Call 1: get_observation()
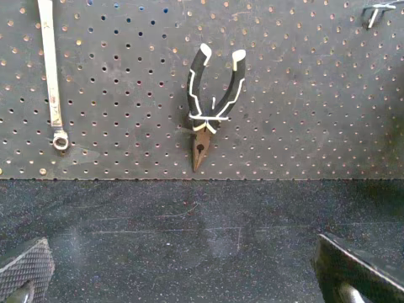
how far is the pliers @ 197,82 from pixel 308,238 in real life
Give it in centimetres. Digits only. 21.7
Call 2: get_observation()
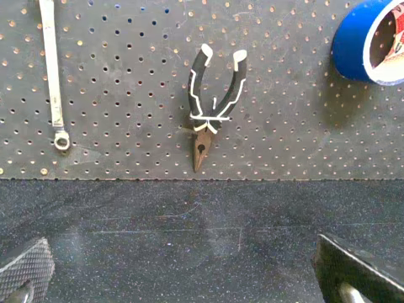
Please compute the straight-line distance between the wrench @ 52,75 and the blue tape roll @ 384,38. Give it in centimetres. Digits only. 39.3
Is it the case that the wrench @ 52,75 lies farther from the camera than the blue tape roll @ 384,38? No
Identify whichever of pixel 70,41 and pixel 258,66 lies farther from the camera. pixel 258,66
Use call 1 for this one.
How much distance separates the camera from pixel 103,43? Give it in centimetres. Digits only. 28.4
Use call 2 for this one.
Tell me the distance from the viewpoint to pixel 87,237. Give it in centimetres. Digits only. 27.1
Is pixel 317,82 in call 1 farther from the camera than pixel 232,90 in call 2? Yes
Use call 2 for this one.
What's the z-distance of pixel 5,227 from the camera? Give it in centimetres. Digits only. 26.2
